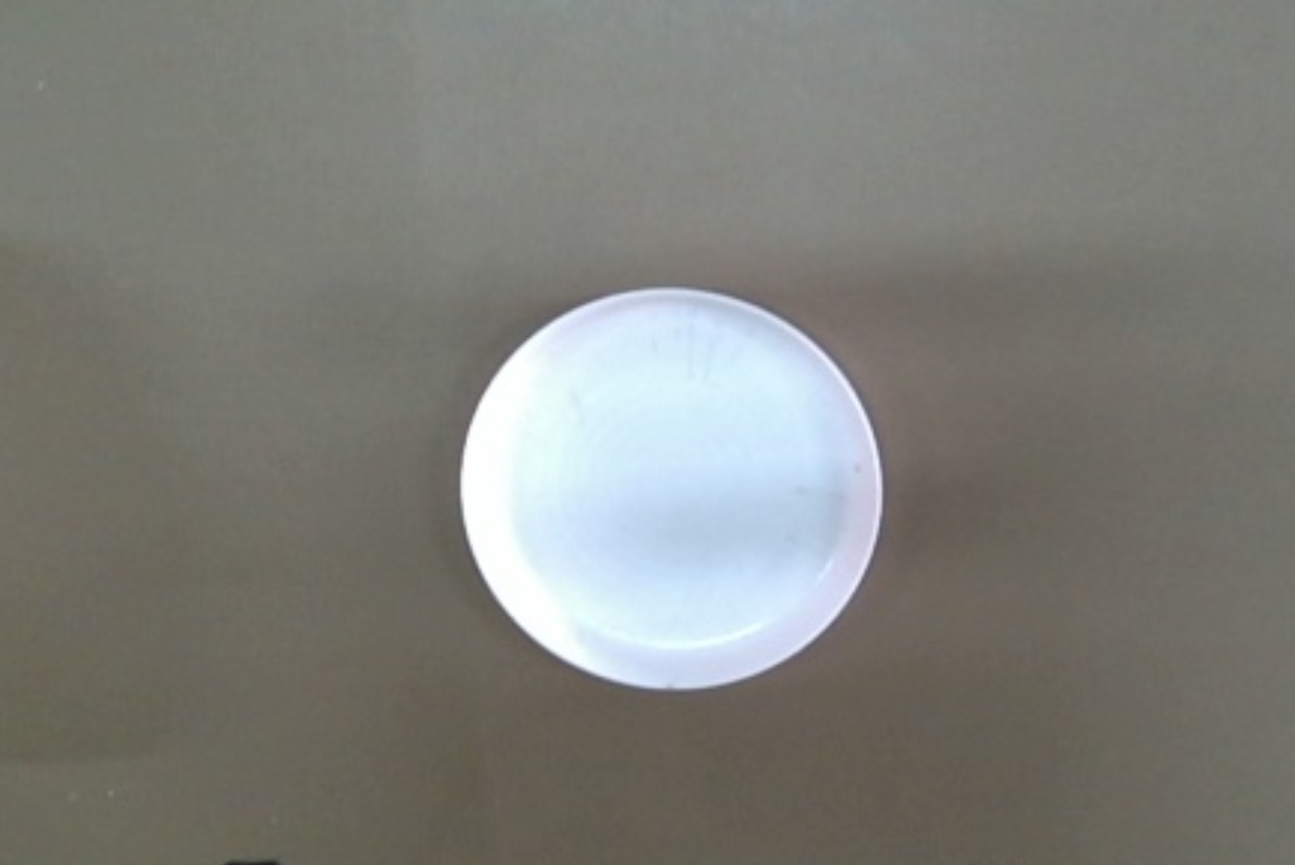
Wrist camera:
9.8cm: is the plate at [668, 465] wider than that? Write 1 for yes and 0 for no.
1
